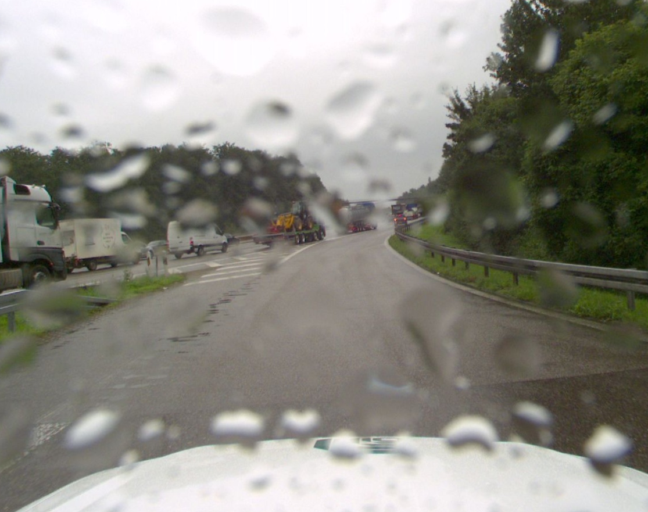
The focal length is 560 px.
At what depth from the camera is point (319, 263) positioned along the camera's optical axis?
75.5 ft

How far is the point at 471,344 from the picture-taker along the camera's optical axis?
6996mm

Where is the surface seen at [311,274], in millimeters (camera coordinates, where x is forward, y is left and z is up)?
(18624, 313, -574)

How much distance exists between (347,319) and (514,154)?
17392mm

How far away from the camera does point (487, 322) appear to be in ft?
27.6

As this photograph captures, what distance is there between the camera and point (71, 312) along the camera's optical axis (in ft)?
37.4

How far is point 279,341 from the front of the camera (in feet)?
25.7

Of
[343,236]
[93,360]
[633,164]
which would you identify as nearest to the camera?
[93,360]

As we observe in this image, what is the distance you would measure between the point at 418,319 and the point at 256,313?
309 centimetres

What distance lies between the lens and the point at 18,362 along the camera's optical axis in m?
7.41

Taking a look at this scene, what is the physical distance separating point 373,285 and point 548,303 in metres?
5.21

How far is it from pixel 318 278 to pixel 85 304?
6.70 m

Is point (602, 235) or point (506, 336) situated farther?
point (602, 235)

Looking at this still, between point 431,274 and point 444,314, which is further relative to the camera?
point 431,274

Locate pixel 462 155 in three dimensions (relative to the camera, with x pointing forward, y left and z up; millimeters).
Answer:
(36357, -9264, 6583)

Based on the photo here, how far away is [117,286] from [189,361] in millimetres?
11145

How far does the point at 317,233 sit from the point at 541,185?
3640cm

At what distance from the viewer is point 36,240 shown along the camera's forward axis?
65.5ft

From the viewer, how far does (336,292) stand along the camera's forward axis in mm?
13031

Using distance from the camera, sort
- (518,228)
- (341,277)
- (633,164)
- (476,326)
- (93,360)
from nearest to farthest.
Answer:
1. (93,360)
2. (476,326)
3. (633,164)
4. (341,277)
5. (518,228)

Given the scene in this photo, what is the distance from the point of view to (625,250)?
498 inches

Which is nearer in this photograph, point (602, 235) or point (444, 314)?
point (444, 314)

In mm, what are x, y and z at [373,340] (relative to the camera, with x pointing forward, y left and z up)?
(7473, -687, -1091)
